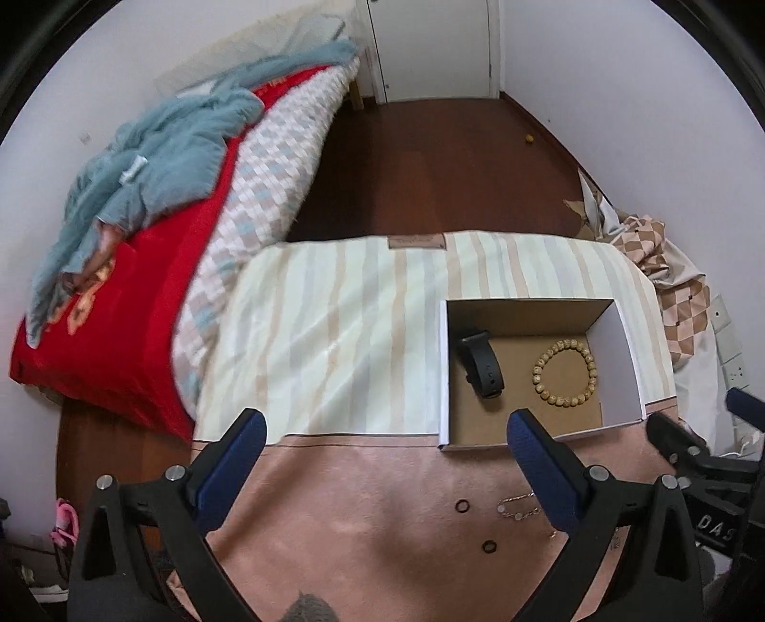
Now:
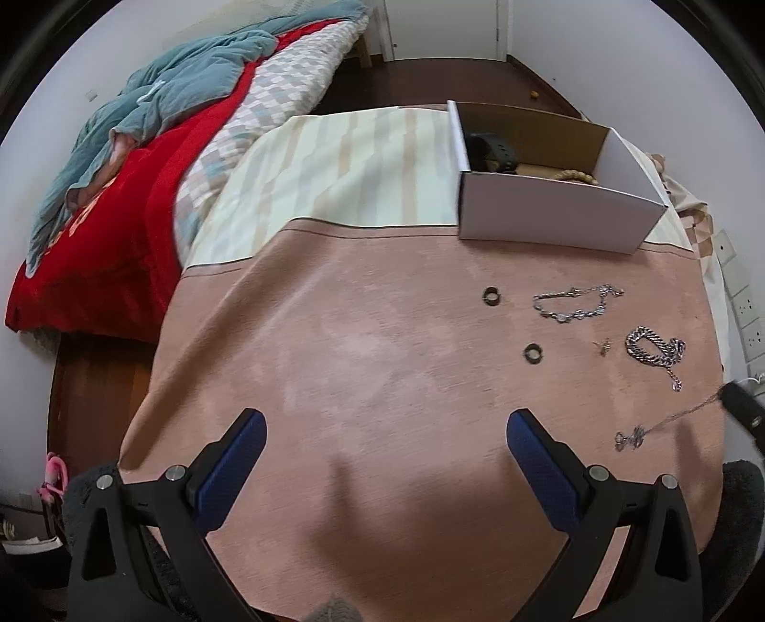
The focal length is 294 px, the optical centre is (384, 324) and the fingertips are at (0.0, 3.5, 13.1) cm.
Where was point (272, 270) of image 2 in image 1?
[276, 481]
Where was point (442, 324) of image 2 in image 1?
[420, 528]
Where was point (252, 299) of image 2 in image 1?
[263, 503]
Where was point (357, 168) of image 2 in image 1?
[346, 363]
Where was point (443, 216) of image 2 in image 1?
[428, 423]
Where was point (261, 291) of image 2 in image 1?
[269, 497]
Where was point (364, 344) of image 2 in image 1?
[360, 541]
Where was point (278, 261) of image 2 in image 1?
[280, 474]
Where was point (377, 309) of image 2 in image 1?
[369, 514]
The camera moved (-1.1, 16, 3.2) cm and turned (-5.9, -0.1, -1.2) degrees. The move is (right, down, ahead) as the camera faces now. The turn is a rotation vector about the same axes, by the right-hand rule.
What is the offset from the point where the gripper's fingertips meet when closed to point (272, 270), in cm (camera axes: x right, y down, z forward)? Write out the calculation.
In image 1: (276, 481)
Lens distortion: too large to triangulate
Depth ≈ 21.7 cm
Right of the camera ≈ -8.8 cm
Down from the camera ≈ -4.3 cm
From the fingertips = (right, down, depth) - fingertips = (-8.8, -4.3, 21.7) - (0.0, 3.5, 13.1) = (-8.8, -7.8, 8.6) cm
If I closed now, would that point be between the fingertips? no
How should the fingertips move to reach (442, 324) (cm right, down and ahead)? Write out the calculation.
In image 1: (420, 528)
Lens distortion: too large to triangulate
Depth ≈ 20.1 cm
Right of the camera = (x - centre x) * depth / focal length = (442 - 384) * 20.1 / 294 = 4.0 cm
Down from the camera = (y - centre y) * depth / focal length = (324 - 324) * 20.1 / 294 = 0.0 cm
From the fingertips = (right, down, depth) - fingertips = (4.0, 0.0, 20.1) - (0.0, 3.5, 13.1) = (4.0, -3.5, 7.0) cm
If I closed now, would that point be between the fingertips? no
